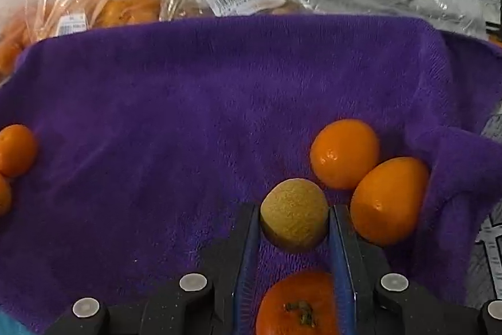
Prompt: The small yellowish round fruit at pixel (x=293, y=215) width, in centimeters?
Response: Looks like 2.1 centimeters.

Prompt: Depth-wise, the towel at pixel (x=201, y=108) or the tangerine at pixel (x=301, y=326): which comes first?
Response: That would be the tangerine.

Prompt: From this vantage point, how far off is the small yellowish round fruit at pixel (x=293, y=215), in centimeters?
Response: 10.5 centimeters or so.

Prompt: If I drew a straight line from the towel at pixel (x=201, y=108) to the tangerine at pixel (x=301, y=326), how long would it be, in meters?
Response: Around 0.150 meters.

